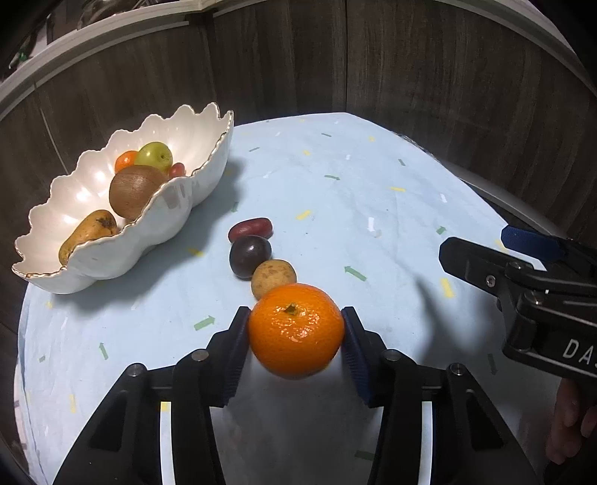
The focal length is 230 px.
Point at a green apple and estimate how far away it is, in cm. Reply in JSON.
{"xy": [154, 154], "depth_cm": 20.0}
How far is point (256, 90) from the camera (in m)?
0.44
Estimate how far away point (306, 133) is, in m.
0.29
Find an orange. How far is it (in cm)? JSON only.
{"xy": [295, 325], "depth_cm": 9.3}
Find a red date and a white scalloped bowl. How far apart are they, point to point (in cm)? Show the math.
Red date: pixel (260, 226), depth: about 16.4 cm
White scalloped bowl: pixel (197, 138), depth: about 23.9 cm
Gap in the image plane: about 15.4 cm
Depth gap = 23.9 - 16.4 = 7.5 cm
Distance = sqrt(gap in the image plane^2 + depth gap^2) = sqrt(15.4^2 + 7.5^2) = 17.1 cm
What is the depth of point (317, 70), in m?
0.34
